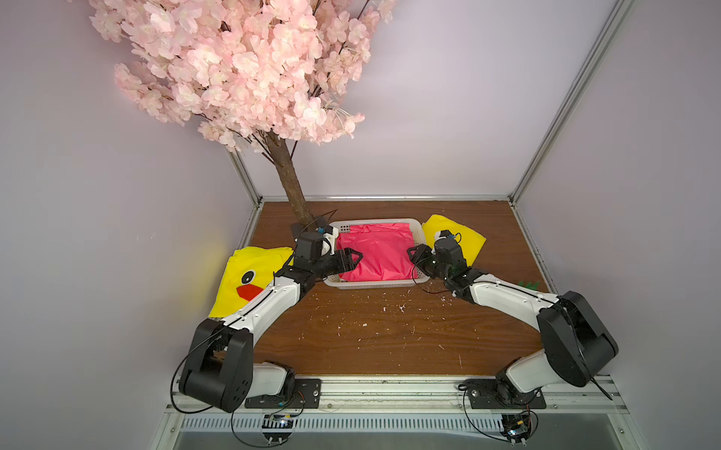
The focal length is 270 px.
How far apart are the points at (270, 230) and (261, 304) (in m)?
0.669
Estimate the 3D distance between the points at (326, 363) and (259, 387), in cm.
29.5
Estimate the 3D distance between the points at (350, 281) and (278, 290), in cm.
33.6
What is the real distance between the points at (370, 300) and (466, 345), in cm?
33.0
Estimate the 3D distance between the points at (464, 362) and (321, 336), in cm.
43.8
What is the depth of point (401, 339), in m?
0.849
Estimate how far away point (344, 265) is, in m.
0.758
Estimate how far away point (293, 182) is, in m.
0.880
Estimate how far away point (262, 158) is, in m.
0.822
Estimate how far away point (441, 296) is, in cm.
93.9
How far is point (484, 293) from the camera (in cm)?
60.0
